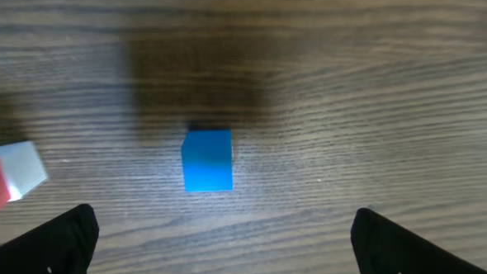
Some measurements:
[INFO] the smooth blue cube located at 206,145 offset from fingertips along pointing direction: 49 millimeters.
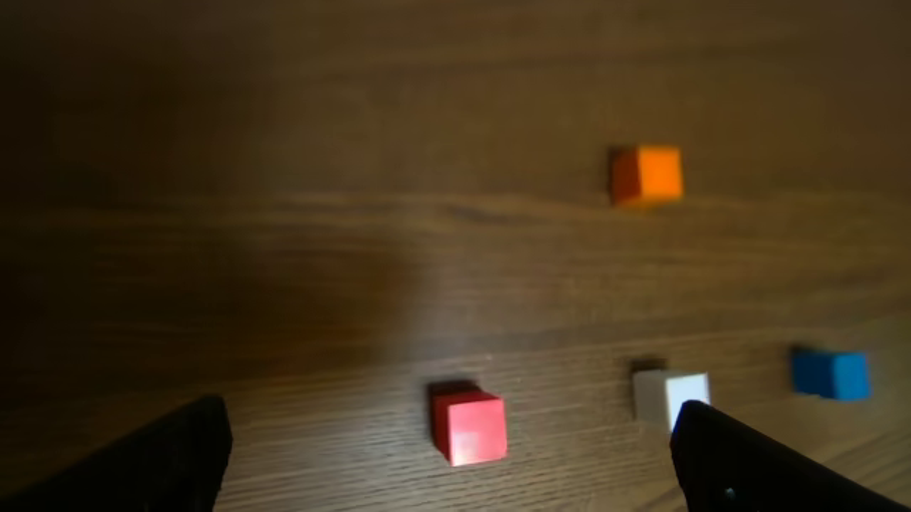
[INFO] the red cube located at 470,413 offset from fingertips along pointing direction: 82 millimeters.
